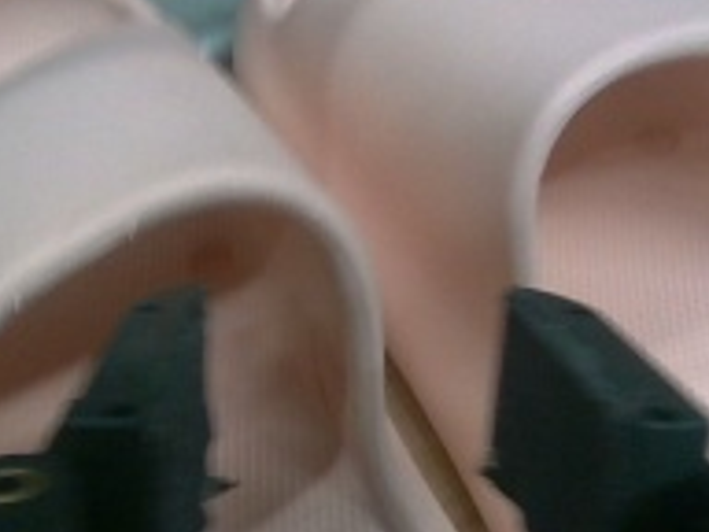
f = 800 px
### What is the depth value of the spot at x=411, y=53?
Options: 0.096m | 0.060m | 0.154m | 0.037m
0.154m

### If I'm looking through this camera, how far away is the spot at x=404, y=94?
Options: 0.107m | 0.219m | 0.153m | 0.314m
0.153m

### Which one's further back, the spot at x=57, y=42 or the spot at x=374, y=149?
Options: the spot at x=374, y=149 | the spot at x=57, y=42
the spot at x=57, y=42

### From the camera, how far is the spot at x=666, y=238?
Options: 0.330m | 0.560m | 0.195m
0.195m

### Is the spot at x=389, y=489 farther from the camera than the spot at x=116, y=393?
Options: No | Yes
Yes

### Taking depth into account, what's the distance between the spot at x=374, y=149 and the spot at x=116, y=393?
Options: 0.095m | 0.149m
0.095m

